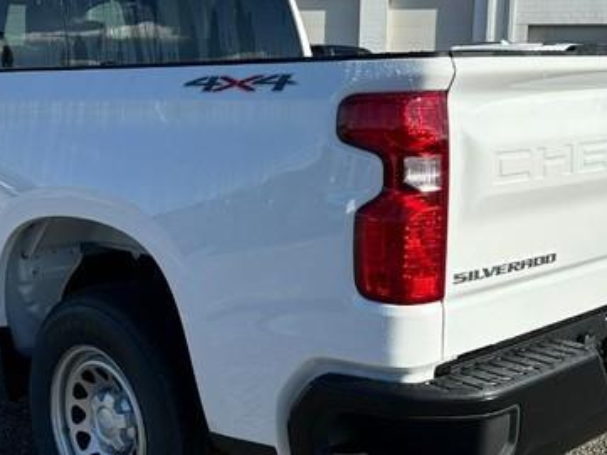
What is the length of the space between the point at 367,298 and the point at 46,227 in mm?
1424

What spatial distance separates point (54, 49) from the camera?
4.13 metres

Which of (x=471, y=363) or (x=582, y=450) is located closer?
(x=471, y=363)

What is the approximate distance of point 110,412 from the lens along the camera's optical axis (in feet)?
10.8

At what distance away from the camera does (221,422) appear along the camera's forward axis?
2785 mm

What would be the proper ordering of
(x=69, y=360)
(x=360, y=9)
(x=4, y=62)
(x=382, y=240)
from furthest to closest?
(x=360, y=9), (x=4, y=62), (x=69, y=360), (x=382, y=240)

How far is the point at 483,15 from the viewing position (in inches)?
1302

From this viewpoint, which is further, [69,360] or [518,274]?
[69,360]

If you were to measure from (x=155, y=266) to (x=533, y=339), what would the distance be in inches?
48.1

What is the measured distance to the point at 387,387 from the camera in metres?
2.45

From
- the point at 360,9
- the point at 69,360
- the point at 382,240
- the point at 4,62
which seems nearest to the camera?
the point at 382,240

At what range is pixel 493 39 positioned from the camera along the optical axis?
33146 millimetres

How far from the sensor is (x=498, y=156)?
2.58 meters

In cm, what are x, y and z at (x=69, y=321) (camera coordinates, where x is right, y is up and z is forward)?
(-73, -29, 317)

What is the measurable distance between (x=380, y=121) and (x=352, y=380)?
2.06 feet

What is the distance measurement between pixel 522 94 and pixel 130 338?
1.29 metres

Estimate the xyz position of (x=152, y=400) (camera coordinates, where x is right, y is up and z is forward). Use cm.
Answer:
(-44, -50, 293)

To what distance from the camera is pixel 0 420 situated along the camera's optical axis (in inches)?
174

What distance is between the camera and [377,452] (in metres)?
2.54

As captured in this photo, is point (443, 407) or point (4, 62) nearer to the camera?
point (443, 407)

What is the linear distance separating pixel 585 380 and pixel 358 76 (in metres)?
1.04

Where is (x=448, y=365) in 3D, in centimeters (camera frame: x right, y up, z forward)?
(36, -34, 256)

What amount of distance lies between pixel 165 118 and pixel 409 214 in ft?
2.69
